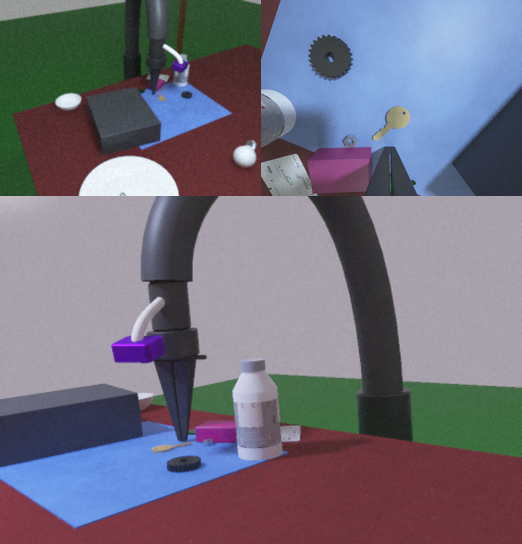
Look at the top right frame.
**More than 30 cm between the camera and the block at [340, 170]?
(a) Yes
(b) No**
(b) No

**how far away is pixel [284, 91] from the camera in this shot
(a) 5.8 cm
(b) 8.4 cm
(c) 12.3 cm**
(c) 12.3 cm

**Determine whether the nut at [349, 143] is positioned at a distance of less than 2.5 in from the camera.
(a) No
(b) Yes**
(a) No

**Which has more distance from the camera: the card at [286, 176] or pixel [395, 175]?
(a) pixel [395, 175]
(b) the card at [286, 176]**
(b) the card at [286, 176]

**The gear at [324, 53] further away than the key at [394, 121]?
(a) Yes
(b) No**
(b) No

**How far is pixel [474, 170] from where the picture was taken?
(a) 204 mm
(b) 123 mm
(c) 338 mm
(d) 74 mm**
(b) 123 mm

